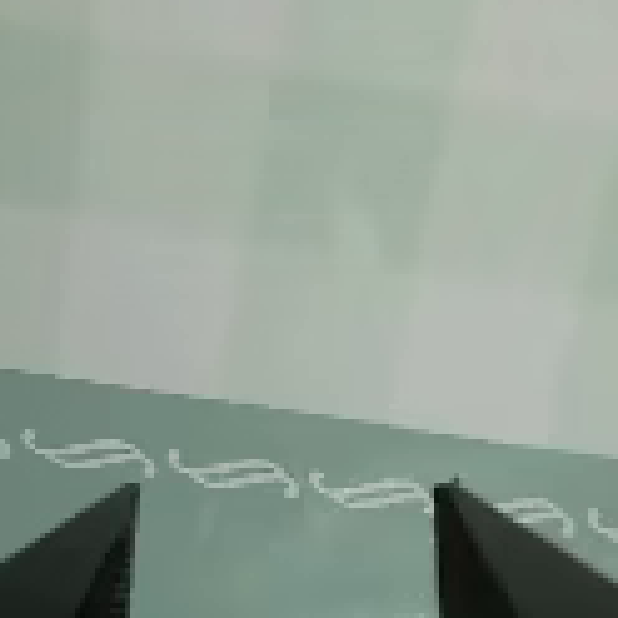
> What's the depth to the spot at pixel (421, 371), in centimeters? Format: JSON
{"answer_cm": 27.7}
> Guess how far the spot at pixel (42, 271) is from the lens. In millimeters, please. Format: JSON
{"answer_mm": 269}
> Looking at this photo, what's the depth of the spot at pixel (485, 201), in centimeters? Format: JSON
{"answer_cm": 26.6}
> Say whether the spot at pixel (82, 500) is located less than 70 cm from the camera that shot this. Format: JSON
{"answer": true}
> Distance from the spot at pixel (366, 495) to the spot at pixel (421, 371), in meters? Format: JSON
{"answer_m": 0.036}
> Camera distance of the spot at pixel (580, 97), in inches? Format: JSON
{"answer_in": 10.2}
